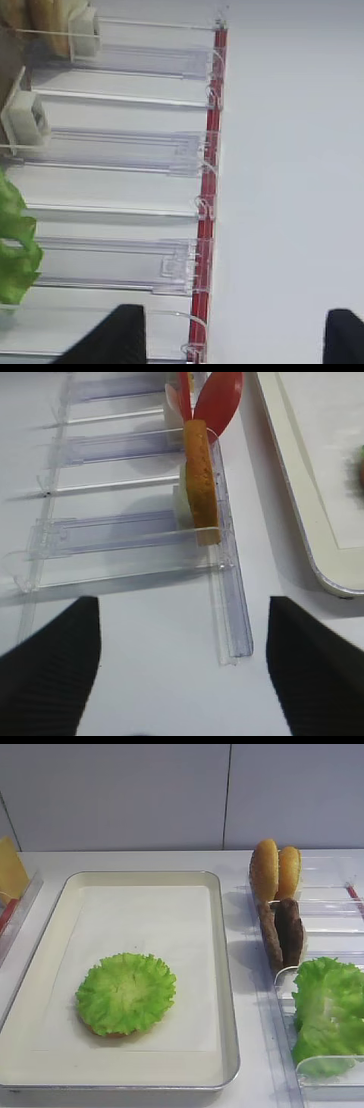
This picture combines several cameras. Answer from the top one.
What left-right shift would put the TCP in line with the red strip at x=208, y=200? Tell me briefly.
Best guess: 2.2 centimetres to the left.

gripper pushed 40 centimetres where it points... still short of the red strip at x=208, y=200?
no

